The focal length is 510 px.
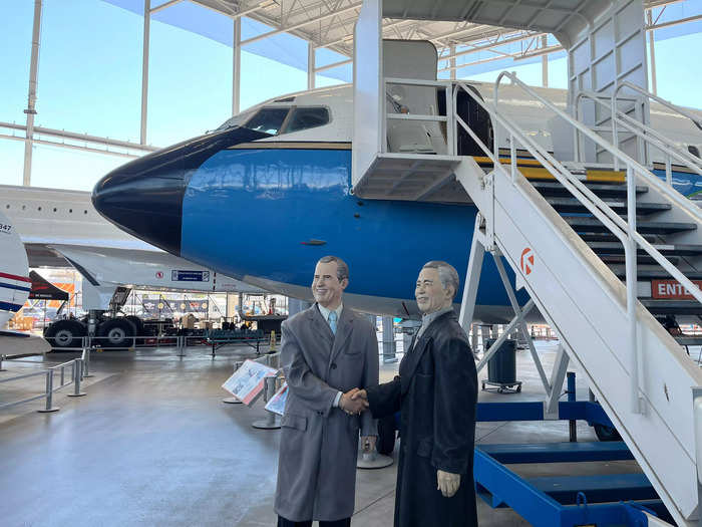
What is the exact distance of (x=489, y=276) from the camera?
6.23 metres

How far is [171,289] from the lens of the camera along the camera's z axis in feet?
53.9

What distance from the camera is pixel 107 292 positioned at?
15695 mm

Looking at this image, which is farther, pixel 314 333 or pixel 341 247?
pixel 341 247

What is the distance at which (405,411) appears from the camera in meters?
2.61

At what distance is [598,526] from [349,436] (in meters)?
1.46

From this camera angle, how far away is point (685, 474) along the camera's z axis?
6.33 ft

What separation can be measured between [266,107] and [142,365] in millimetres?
9322

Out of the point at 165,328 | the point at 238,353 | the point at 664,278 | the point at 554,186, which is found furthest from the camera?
the point at 165,328

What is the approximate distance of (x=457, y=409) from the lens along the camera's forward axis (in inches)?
91.1

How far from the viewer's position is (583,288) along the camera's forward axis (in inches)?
107

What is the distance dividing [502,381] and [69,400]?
7899 mm

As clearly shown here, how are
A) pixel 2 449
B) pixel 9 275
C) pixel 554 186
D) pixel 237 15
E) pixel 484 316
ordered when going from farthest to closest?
pixel 237 15, pixel 9 275, pixel 484 316, pixel 2 449, pixel 554 186

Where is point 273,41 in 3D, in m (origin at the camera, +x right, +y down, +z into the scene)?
(-4.57, -13.04, 30.03)

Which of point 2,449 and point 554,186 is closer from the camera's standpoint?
point 554,186

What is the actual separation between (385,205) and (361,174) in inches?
29.2

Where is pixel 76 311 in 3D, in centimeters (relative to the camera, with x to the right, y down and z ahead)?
(-1876, 329, 3491)

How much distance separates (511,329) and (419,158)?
218cm

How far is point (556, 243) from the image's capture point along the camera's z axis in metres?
3.05

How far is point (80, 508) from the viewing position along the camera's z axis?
3992 mm

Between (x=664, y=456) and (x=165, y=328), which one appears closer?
(x=664, y=456)

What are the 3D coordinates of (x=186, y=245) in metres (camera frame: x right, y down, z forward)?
(-1.99, -0.22, 6.17)

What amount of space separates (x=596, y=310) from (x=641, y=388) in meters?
0.50
